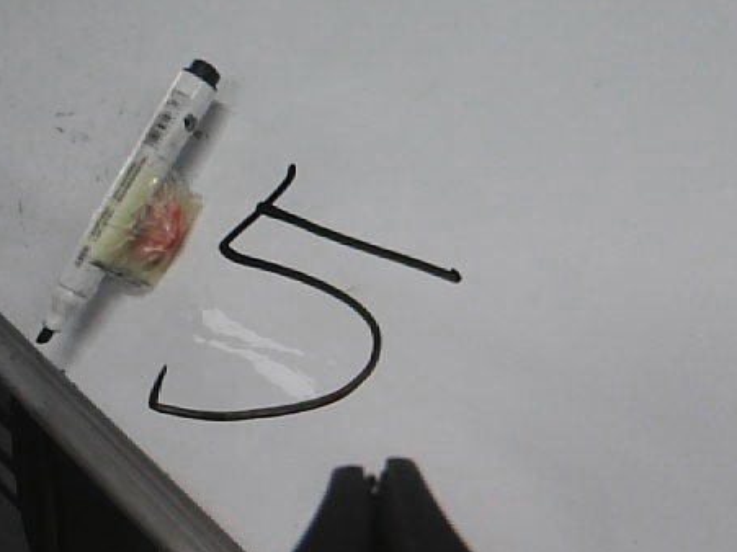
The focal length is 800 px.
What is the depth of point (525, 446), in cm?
26.4
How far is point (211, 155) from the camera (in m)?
0.351
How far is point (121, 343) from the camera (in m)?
0.340
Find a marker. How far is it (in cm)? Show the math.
Pixel: (188, 98)
Opposite edges: (40, 344), (209, 64)
Span in the image = sqrt((209 - 40)^2 + (344 - 64)^2) = 327 px
Physical span: about 13.9 cm
Distance from the camera = focal length * physical span / span in the image = 800 * 13.9 / 327 = 34.0 cm
